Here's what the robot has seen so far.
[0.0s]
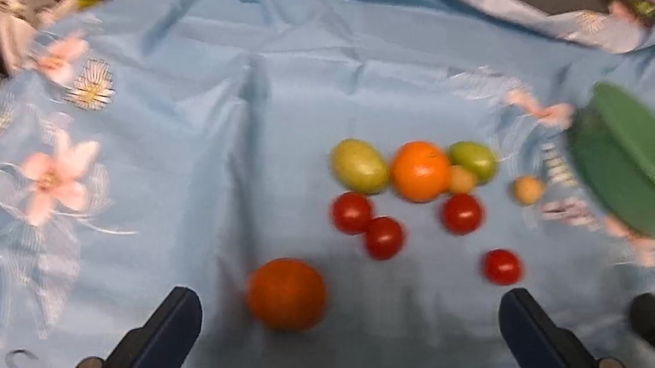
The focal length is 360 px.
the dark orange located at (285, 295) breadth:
42 millimetres
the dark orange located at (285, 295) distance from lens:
168 millimetres
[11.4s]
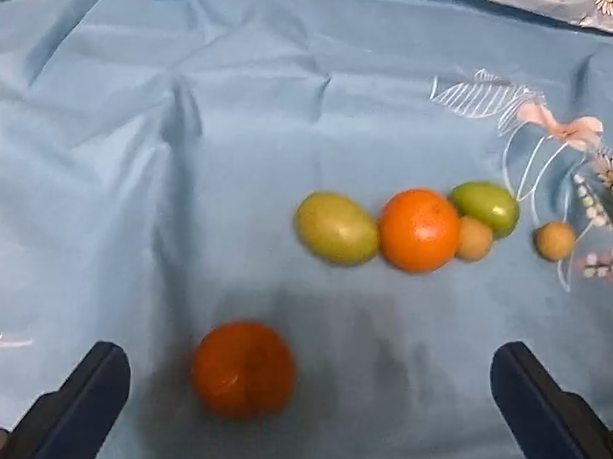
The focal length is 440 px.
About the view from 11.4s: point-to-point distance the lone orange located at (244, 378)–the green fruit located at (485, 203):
176 millimetres
